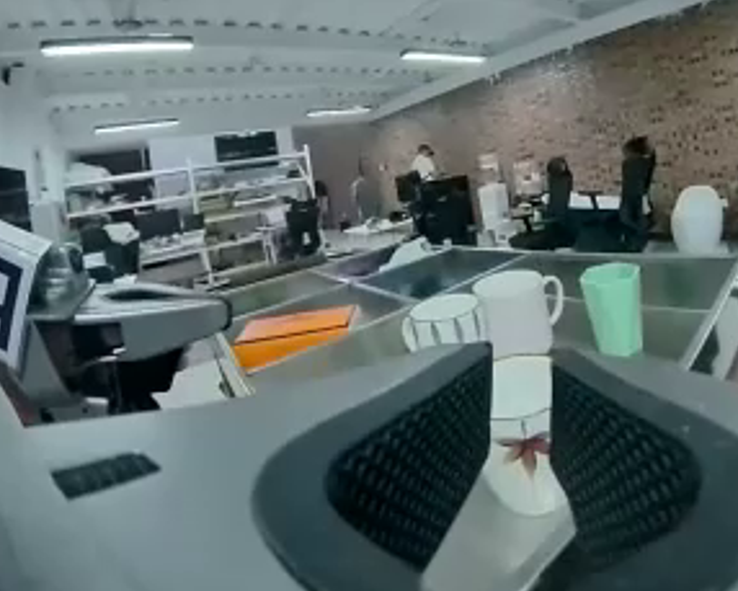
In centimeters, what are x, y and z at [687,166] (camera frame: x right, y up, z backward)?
(313.7, 113.0, -289.1)

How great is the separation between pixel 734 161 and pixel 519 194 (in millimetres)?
2783

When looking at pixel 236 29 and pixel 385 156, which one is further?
pixel 385 156

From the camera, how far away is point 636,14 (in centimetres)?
263.3

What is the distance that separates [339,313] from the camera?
59.1 centimetres

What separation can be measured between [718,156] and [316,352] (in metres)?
4.13

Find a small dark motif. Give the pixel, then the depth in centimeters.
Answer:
(522,442), 23.5 centimeters

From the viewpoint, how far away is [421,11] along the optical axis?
3443 mm

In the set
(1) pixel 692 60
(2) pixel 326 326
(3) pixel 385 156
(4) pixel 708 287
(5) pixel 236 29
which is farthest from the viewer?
(3) pixel 385 156

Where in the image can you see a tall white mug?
(522, 313)

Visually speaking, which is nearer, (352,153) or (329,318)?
(329,318)

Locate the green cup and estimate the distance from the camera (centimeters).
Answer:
(612, 308), 38.5 centimeters

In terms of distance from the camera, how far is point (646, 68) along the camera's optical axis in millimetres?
2833

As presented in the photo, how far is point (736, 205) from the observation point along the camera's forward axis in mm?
2608

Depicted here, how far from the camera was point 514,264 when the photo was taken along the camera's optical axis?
24.10 inches

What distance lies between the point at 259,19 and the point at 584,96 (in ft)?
12.12

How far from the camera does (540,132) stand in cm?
434.0

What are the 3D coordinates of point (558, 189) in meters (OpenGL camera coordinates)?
(1.656, 0.890, -3.129)

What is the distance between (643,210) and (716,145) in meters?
1.22

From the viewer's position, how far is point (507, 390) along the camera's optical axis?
27.0cm
